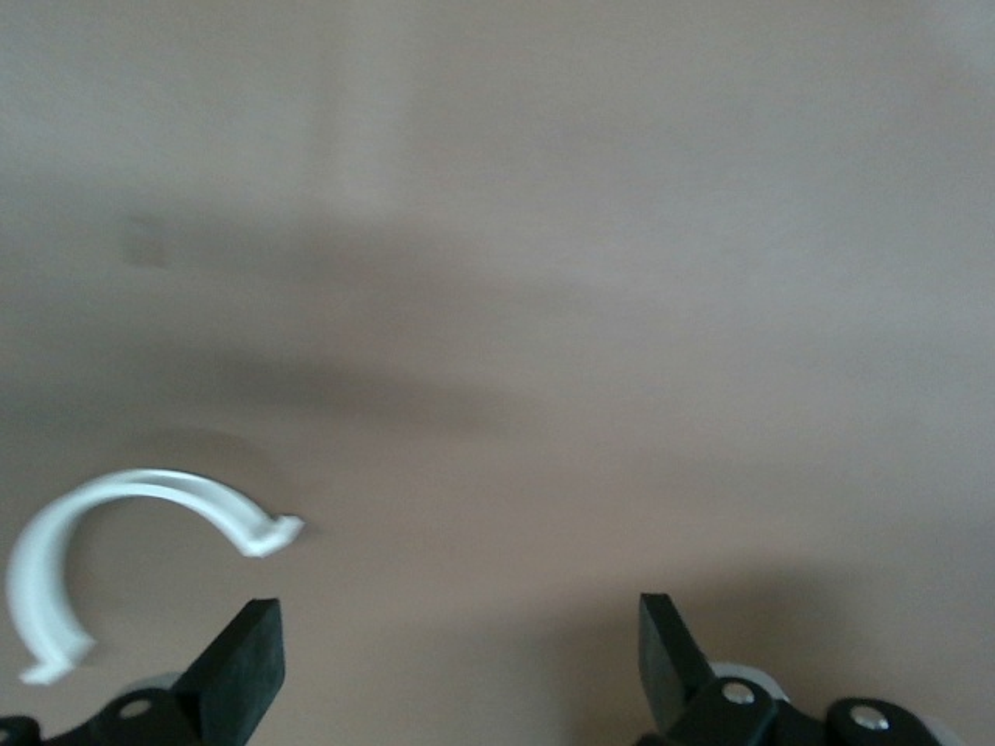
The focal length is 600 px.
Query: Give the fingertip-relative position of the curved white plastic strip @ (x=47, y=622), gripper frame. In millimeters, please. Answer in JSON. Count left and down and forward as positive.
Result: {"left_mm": 288, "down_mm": 117, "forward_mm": 217}
